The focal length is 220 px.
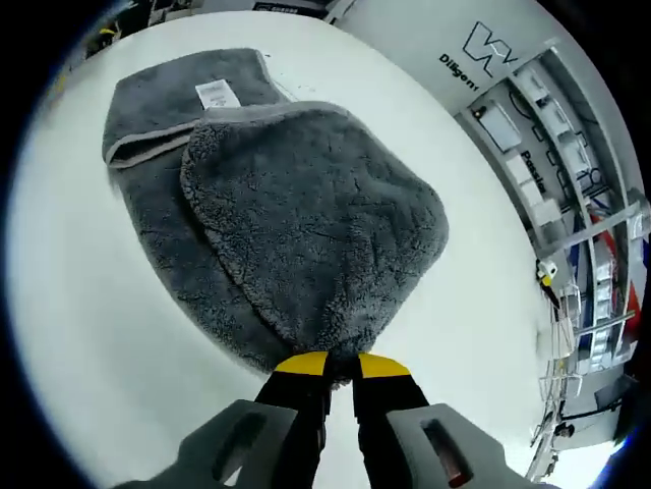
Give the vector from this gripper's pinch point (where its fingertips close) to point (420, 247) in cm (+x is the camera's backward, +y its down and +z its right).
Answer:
(0.0, -6.0, 4.1)

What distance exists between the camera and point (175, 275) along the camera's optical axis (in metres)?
0.094

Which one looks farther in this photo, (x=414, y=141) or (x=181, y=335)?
(x=414, y=141)

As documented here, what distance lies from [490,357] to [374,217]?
28.9 centimetres

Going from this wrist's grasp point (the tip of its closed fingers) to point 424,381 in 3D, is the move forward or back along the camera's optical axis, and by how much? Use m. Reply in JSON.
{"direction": "forward", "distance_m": 0.038}

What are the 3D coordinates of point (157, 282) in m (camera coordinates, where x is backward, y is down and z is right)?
(-0.097, 0.017, -0.111)

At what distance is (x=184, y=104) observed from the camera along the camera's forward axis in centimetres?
11.1

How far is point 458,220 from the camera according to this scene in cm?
28.1

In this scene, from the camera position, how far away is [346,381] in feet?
0.331

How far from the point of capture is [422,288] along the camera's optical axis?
0.198m

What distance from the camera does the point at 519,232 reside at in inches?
20.36

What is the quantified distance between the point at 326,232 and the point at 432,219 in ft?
0.244

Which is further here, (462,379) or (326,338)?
(462,379)

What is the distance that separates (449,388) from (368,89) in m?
0.472

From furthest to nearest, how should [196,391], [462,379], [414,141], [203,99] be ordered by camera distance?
1. [414,141]
2. [462,379]
3. [203,99]
4. [196,391]

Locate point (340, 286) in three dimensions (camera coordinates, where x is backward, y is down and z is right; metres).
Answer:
(-0.112, 0.017, 0.001)

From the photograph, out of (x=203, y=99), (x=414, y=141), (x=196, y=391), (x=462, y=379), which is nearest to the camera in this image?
(x=196, y=391)

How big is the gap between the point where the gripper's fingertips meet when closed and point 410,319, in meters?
0.075

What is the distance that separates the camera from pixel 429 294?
0.201m

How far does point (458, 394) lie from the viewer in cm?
18.2

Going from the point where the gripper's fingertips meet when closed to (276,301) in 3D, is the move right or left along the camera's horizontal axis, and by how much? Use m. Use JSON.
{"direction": "left", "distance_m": 0.043}

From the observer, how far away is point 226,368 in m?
0.103

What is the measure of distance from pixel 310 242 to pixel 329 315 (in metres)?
0.040

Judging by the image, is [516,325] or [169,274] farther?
[516,325]

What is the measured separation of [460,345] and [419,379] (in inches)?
3.06

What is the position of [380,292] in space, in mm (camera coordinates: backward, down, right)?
(-117, 21, 24)

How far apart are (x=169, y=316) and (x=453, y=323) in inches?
10.17
